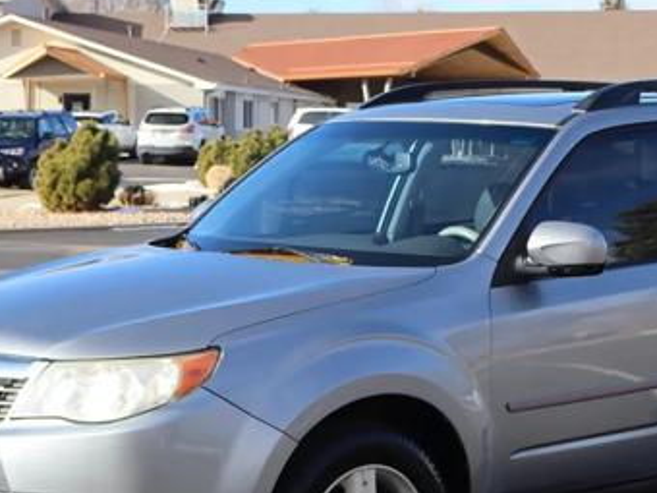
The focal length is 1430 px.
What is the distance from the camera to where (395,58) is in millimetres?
54896

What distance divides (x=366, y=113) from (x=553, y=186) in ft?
3.83

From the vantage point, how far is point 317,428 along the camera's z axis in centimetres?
449

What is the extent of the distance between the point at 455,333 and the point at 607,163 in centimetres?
113

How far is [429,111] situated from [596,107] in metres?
0.73

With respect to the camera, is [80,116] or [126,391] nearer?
[126,391]

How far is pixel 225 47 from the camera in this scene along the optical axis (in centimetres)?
6570

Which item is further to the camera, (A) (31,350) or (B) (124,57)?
(B) (124,57)

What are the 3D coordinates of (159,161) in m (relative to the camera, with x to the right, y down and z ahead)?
(-5.41, -2.72, 46.55)

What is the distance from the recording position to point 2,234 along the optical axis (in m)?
22.9

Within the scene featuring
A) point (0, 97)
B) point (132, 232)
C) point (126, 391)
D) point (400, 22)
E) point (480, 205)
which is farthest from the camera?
point (400, 22)

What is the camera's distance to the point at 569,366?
5040 mm

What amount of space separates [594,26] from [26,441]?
62398 millimetres

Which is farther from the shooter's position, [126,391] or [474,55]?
[474,55]

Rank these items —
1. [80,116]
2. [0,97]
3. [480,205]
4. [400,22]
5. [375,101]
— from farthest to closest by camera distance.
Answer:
1. [400,22]
2. [0,97]
3. [80,116]
4. [375,101]
5. [480,205]

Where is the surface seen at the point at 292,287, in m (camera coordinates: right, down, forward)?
(-0.12, 0.13, 4.67)

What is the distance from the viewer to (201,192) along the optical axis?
3156cm

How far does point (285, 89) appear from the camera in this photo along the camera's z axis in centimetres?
5950

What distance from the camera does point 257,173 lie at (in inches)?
242

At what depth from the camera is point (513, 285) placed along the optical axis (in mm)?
4972

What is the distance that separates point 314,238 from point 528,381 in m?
1.01

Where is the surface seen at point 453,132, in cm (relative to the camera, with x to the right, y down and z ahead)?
(49, -45, 564)

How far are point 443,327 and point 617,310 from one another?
2.65 ft
